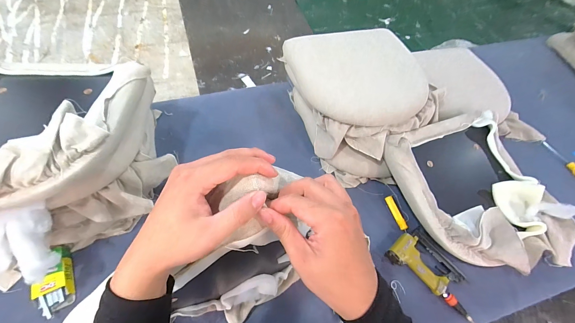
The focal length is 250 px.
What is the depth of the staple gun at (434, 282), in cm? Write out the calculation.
Edge pixels: (385, 253), (474, 322)
Actual size ~ 32.8 cm
Apparent size = sqrt((474 - 385)**2 + (322 - 253)**2) = 113 px
Distance from the camera = focal length * actual size / apparent size = 250 * 32.8 / 113 = 72.6 cm
